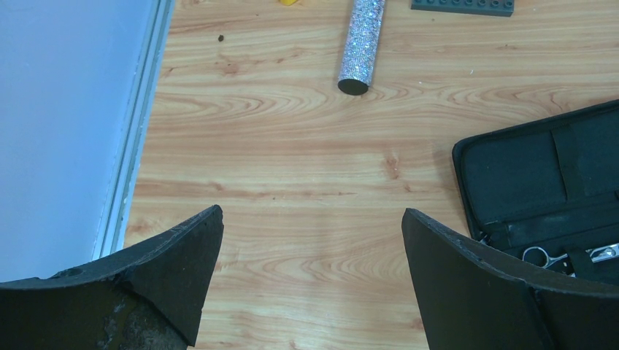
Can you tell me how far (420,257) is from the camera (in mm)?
126

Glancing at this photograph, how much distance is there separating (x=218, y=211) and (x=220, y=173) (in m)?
0.258

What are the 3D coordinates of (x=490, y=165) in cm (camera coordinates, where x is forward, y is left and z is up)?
(32.2, -18.0, 1.2)

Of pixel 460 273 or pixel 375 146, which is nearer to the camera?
pixel 460 273

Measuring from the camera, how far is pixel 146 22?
1.712 feet

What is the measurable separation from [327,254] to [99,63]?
1.351 ft

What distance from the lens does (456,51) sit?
401mm

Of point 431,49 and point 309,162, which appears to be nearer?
point 309,162

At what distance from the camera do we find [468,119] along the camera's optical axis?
0.372 metres

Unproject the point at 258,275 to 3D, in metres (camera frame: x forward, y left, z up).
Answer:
(0.348, 0.063, -0.108)

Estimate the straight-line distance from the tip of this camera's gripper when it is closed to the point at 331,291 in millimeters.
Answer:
213

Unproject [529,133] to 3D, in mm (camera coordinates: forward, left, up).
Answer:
(319, -219, 46)

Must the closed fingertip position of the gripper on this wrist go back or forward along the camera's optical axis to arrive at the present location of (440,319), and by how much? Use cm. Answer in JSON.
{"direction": "back", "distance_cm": 4.4}

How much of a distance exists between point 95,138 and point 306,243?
333 mm

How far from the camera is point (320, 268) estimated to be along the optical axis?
343 millimetres

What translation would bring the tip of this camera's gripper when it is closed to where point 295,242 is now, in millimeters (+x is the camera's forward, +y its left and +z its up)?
(205, 21, -55)

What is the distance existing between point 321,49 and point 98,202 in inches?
14.91

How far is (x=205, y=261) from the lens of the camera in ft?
0.410

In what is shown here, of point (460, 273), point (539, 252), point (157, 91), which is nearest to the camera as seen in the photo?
point (460, 273)

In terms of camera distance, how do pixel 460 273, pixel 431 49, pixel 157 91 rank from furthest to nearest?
pixel 157 91
pixel 431 49
pixel 460 273

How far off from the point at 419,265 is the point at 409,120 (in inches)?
11.17

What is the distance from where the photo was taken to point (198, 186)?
1.278 feet

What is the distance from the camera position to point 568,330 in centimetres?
5.5

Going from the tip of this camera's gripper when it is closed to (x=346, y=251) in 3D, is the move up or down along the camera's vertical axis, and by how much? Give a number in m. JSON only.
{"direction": "down", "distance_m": 0.063}

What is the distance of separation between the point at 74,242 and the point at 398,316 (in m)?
0.412

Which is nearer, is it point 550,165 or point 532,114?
point 550,165

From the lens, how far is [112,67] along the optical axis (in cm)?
46.3
